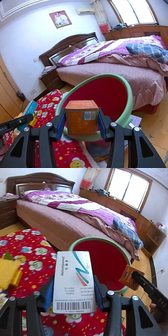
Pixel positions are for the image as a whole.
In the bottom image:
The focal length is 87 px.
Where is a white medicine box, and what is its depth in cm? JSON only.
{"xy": [74, 281], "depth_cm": 10.1}
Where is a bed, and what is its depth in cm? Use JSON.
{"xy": [82, 214], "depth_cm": 80.9}
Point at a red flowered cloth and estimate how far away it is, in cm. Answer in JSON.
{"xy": [30, 251], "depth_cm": 24.9}
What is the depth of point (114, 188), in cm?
229.1
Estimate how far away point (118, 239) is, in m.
0.623
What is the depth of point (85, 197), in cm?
269.7
